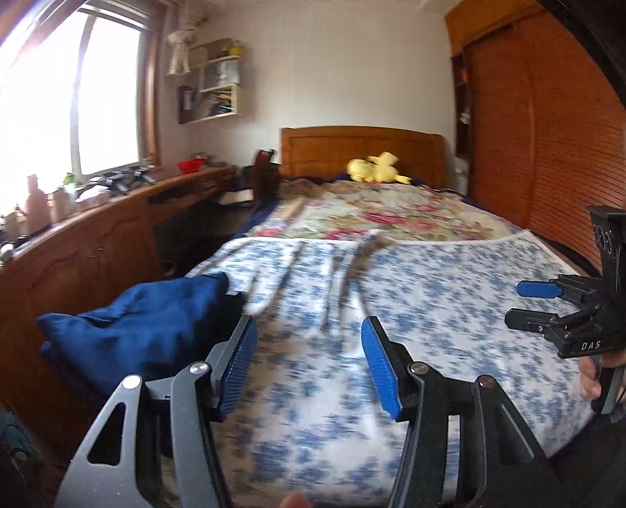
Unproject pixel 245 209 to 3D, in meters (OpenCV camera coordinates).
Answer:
(-0.456, -0.347, 1.596)

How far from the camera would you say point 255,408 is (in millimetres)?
286

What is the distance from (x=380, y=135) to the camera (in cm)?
181.1

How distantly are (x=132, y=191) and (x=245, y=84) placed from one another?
1.50 metres

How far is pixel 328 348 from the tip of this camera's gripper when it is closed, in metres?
0.31

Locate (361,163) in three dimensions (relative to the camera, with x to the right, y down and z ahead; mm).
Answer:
(392, -744, 1735)

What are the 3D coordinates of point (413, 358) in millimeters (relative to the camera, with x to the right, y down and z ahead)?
(183, 175, 375)

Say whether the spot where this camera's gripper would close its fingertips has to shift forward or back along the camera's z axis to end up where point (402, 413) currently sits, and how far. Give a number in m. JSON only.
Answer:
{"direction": "back", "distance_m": 0.062}

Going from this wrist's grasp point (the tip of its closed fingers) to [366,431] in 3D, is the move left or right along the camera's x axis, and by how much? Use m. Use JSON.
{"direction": "right", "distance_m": 0.069}

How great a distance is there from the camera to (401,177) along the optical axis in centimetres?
169.4

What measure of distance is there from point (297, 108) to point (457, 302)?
199.1 centimetres

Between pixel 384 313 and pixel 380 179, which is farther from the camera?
pixel 380 179

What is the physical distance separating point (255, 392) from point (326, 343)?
16.3cm

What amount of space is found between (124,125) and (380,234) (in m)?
1.79

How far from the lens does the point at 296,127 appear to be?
1.89 meters

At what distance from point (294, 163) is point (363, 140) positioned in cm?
62.6

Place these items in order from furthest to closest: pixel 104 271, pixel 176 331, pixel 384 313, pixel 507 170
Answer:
pixel 507 170 → pixel 104 271 → pixel 384 313 → pixel 176 331

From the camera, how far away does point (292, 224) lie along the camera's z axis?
1.08 meters

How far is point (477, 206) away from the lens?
1.32m

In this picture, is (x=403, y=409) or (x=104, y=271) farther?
(x=104, y=271)

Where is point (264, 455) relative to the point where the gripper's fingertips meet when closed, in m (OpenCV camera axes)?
(-0.057, 0.206, 0.089)

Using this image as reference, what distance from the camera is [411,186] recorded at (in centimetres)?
166.4

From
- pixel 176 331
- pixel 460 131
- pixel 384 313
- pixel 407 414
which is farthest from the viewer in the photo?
pixel 460 131

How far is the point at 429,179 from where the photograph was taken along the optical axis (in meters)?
1.87

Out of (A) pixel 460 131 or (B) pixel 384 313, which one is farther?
(A) pixel 460 131

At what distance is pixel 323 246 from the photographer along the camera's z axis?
0.82m

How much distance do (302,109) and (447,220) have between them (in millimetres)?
1535
